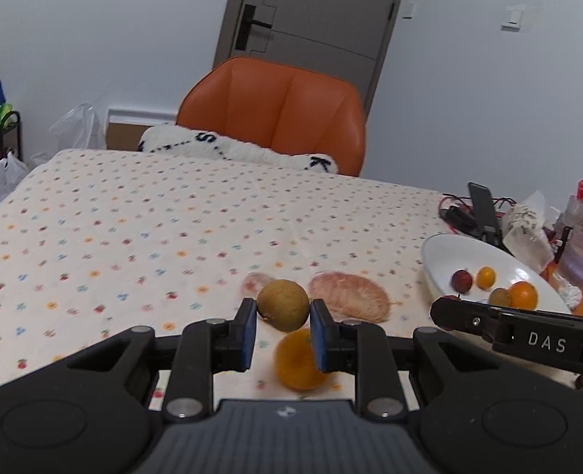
The range from the camera to pixel x=419, y=360 is 0.089 metres.
Pixel x=7, y=113 has a depth from the camera of 1.120 metres.
Between pixel x=191, y=403 and pixel x=41, y=24, the one more in the foreground is pixel x=191, y=403.
Between pixel x=529, y=385 and pixel x=72, y=73, the one that comes first in depth is pixel x=529, y=385.
The estimated distance from pixel x=271, y=103 to pixel x=529, y=385 is 0.867 metres.
